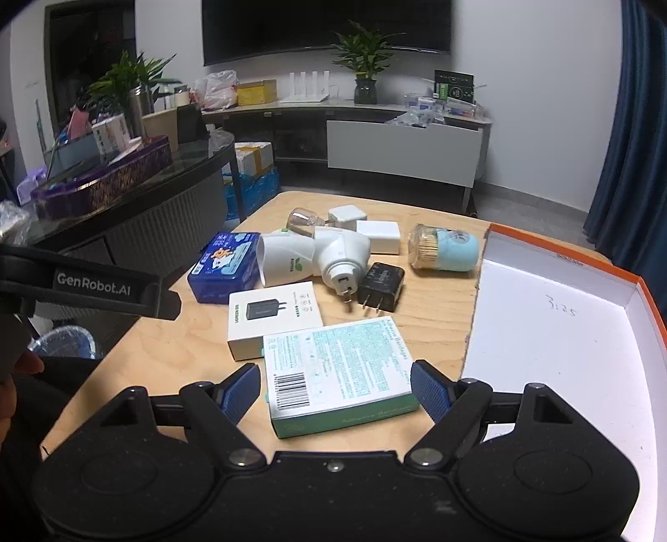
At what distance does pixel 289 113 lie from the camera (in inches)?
49.05

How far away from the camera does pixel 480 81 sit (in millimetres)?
1138

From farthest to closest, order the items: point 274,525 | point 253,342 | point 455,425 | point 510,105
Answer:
point 510,105 > point 253,342 > point 455,425 > point 274,525

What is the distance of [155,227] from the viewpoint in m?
0.52

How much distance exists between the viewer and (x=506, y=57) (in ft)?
3.26

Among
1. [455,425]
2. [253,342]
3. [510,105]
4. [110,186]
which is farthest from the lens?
[510,105]

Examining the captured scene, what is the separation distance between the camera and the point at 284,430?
0.601 ft

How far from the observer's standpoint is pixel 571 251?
0.936ft

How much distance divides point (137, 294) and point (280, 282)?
19.2 centimetres

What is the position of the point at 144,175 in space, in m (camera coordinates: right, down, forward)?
(-0.327, -0.203, 0.430)

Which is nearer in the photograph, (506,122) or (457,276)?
(457,276)

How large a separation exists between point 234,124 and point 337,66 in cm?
60.1

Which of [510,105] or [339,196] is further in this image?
[510,105]

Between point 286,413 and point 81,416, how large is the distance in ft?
0.64

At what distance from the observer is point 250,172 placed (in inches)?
47.95

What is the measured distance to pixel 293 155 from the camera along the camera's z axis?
1.39 meters

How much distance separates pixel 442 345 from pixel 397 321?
0.05 m

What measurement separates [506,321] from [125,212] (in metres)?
0.54

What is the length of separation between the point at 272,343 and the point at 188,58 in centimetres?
216.7

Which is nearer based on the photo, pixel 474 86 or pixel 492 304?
pixel 492 304

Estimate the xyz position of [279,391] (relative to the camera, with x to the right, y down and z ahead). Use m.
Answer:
(-0.036, 0.061, 0.187)

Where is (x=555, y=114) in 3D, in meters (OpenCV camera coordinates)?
(1.101, -0.904, 1.070)

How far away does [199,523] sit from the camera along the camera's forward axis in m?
0.04
